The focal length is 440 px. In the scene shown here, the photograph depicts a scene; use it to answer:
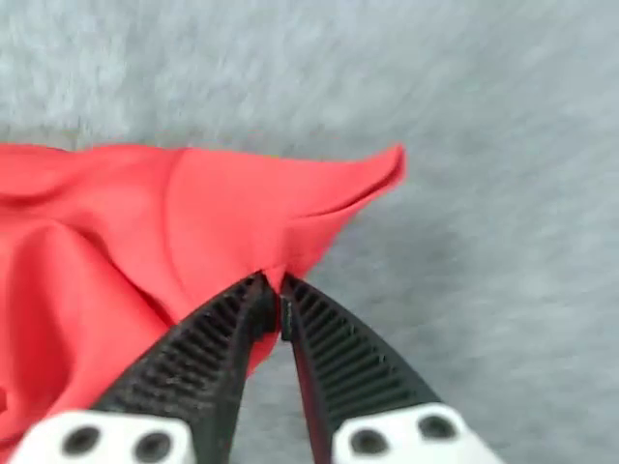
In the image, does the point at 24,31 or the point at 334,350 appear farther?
the point at 24,31

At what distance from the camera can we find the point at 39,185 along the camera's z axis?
0.680 feet

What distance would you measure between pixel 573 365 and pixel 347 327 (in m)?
0.225

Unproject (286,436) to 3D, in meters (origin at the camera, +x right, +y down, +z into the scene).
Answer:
(-0.009, 0.115, 0.241)

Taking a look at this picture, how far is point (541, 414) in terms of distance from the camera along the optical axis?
0.259 metres

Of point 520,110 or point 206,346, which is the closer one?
point 206,346

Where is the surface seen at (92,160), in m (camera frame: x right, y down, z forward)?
(-0.101, -0.031, 0.211)

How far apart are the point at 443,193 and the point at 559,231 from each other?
75 mm

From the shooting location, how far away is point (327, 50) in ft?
0.865

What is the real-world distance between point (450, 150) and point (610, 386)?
0.560 feet

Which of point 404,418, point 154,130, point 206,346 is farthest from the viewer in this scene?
point 154,130

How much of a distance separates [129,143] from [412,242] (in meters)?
0.173

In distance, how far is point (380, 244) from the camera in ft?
0.847

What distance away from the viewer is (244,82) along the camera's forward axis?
0.845 feet

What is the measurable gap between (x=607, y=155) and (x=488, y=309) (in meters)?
0.124

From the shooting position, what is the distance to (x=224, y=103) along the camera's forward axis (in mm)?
256

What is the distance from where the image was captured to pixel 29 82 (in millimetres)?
249

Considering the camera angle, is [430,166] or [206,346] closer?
[206,346]

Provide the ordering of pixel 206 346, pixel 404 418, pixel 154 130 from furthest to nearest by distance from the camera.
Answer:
pixel 154 130, pixel 206 346, pixel 404 418

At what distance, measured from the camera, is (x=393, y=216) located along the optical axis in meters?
0.261

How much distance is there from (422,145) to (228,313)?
0.193 metres

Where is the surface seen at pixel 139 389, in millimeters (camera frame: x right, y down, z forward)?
(-31, 31, 84)

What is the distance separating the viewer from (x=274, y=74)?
260mm
